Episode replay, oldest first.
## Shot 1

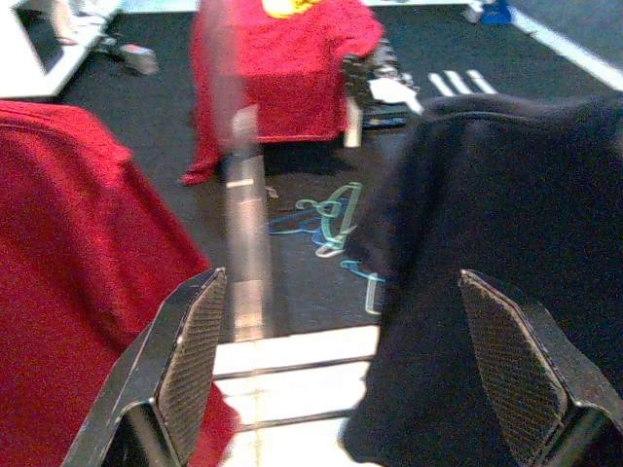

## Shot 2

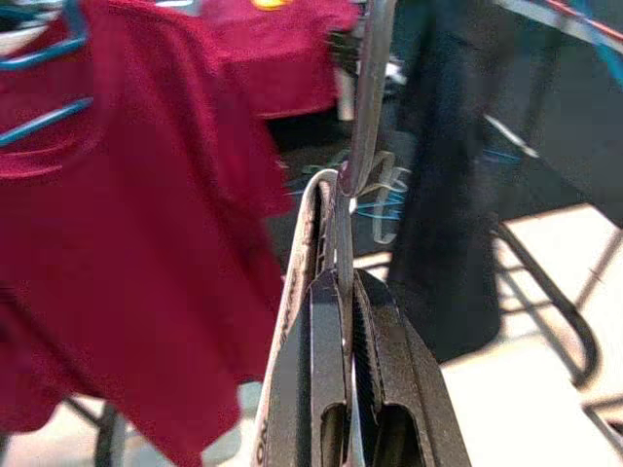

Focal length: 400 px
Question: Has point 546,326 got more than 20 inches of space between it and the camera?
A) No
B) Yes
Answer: B

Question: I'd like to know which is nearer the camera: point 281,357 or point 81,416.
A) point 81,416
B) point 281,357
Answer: B

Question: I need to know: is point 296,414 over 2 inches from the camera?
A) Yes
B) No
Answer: A

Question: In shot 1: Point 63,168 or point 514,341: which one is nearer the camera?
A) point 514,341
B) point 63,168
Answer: A

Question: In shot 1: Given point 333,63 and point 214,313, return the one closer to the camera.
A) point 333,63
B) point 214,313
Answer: B

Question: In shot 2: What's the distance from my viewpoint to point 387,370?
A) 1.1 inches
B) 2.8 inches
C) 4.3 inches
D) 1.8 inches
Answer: B

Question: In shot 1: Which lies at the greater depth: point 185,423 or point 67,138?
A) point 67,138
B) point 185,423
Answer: A

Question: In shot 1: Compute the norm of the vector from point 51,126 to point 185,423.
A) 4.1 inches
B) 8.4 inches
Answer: B

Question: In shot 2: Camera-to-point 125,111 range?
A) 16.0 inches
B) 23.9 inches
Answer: A

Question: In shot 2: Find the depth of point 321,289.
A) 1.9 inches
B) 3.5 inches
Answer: B

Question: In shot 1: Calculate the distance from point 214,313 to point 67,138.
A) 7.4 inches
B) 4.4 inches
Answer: A

